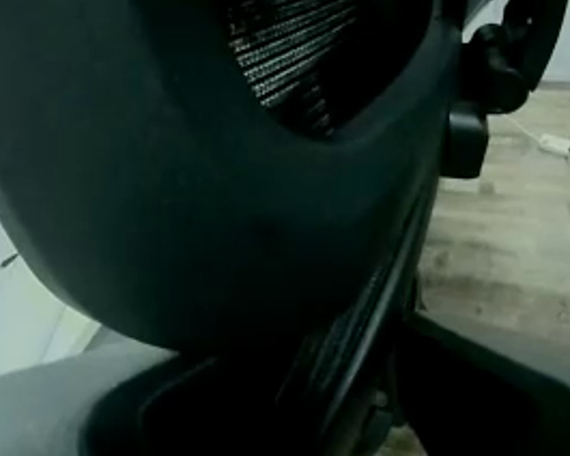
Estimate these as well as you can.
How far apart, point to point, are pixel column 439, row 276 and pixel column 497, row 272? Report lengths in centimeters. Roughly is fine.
21 cm
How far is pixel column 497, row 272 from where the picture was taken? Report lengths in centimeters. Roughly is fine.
101 cm
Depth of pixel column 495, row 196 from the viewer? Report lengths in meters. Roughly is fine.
1.18 m
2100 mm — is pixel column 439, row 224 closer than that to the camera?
yes
